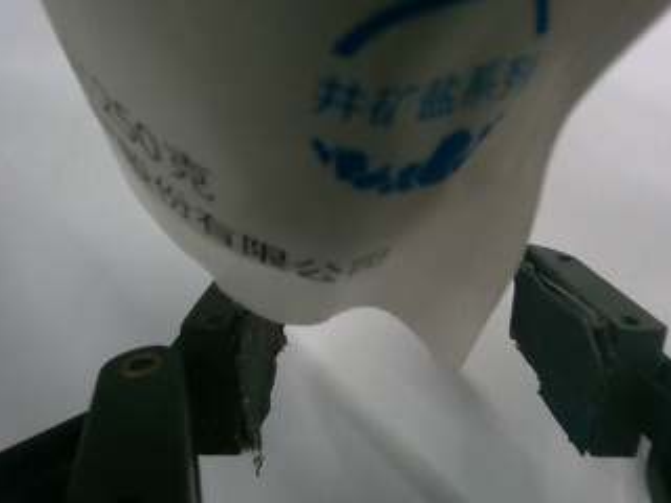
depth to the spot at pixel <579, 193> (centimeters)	17
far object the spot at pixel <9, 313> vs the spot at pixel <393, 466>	spot at pixel <9, 313>
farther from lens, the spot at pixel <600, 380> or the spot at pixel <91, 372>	spot at pixel <91, 372>
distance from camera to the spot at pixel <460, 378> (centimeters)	12
